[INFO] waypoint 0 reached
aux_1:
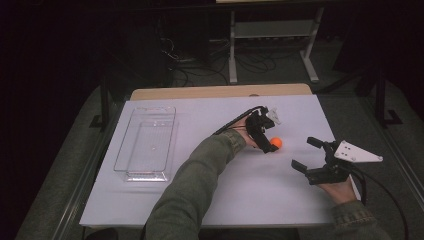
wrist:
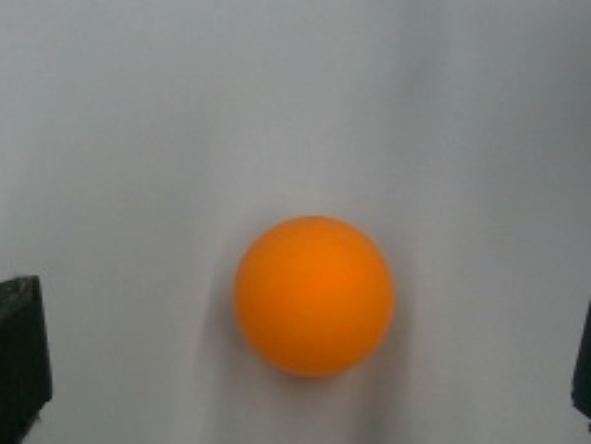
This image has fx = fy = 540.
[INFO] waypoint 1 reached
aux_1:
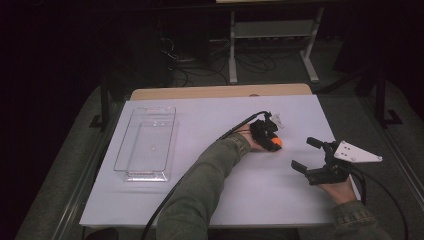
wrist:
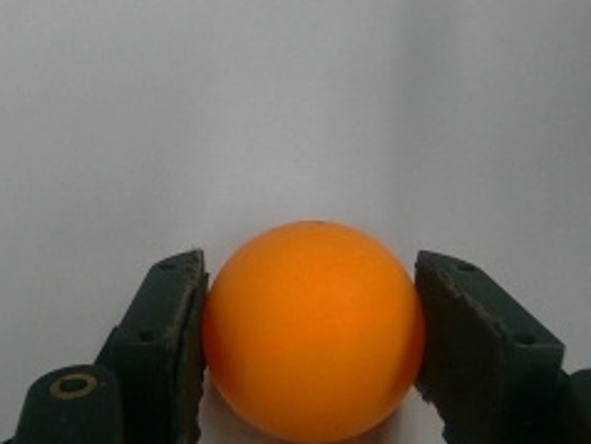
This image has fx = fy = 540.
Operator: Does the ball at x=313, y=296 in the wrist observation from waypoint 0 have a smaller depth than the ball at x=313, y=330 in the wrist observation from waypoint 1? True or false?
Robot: False
